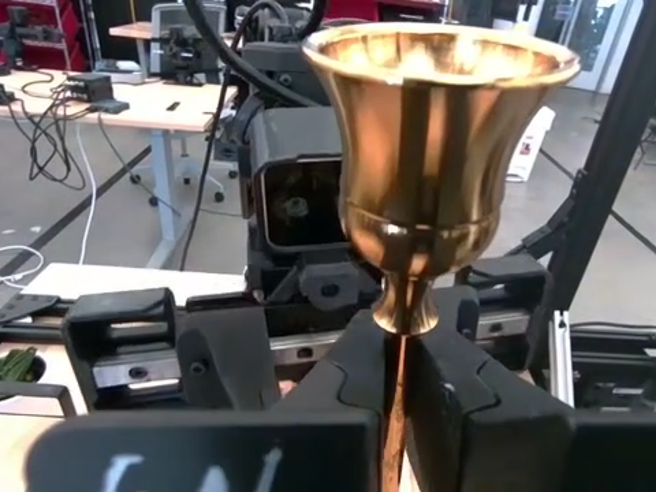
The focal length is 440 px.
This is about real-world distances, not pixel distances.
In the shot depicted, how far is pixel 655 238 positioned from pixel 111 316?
3.557 m

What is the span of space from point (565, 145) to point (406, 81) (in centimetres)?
516.7

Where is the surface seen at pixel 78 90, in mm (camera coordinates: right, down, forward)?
(-1012, -631, 1856)

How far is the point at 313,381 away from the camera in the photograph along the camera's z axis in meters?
0.068

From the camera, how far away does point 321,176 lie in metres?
0.170

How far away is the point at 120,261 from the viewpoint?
2.303 meters

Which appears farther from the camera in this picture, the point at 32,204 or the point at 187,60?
the point at 32,204

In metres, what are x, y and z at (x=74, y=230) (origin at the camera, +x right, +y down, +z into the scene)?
(-1.399, -0.086, 2.522)

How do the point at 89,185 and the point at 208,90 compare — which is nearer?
the point at 208,90

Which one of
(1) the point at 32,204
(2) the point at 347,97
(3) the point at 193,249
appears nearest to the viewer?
(2) the point at 347,97

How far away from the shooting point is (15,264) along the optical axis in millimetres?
2234

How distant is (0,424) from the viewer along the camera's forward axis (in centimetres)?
33.5

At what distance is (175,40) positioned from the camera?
2258 millimetres

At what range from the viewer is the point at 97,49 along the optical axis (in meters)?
4.101

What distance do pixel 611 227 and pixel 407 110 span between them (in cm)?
358.3

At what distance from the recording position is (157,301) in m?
0.166

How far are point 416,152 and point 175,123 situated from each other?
1.836m

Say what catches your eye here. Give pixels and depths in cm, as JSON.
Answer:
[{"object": "gold candle holder", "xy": [440, 151], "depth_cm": 6.7}]
